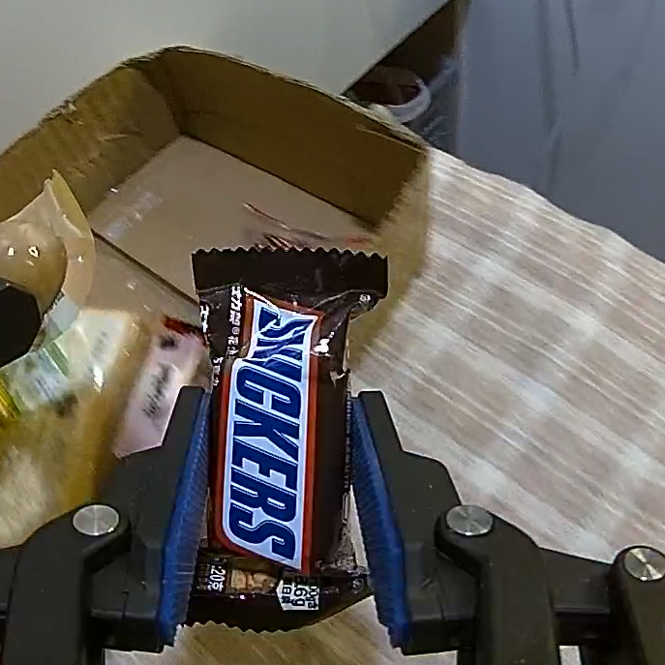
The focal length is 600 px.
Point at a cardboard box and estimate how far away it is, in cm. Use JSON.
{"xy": [185, 149], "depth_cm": 32.0}
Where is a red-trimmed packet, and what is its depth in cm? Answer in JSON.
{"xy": [277, 556], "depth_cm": 9.6}
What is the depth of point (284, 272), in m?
0.12
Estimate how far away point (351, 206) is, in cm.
27.0
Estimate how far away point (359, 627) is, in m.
0.17
